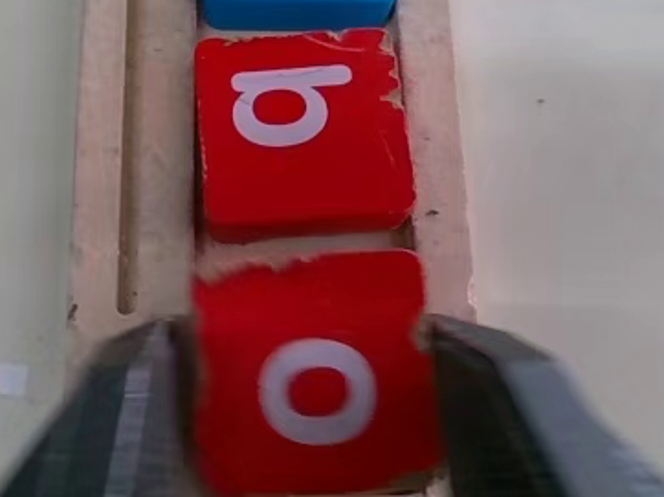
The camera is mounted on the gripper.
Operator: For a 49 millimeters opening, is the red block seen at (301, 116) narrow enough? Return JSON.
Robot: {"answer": true}
